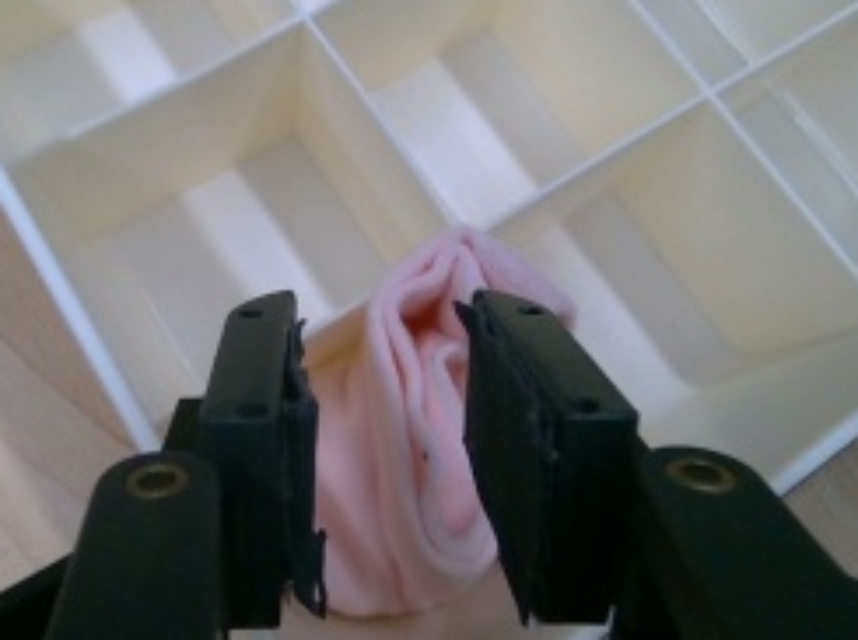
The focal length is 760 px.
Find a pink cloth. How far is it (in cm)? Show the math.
Position in the image: (411, 547)
Endpoints: (355, 614), (473, 233)
Size in the image = √((473 − 355)² + (614 − 233)²) = 399 px
Actual size ≈ 7.6 cm
Distance from the camera = focal length × actual size / size in the image = 760 × 7.6 / 399 = 14.5 cm
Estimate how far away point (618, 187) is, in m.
0.198
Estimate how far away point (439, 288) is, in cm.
13.0
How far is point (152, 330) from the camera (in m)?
0.183
